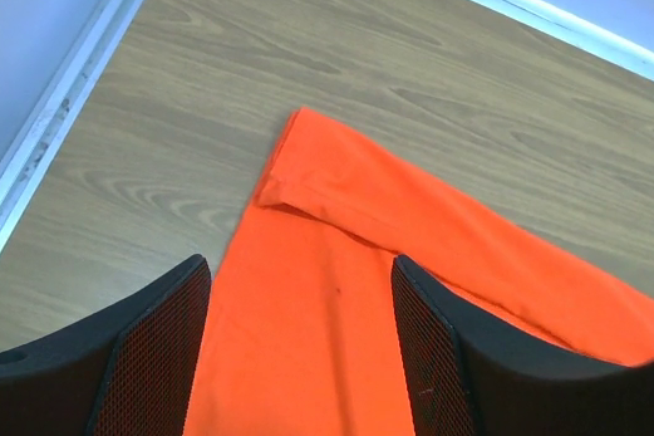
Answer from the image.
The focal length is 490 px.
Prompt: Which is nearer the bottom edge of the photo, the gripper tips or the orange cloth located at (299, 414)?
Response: The orange cloth located at (299, 414).

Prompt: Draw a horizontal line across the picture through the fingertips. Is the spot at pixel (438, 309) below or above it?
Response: Below.

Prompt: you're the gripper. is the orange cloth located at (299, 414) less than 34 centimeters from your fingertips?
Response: Yes.

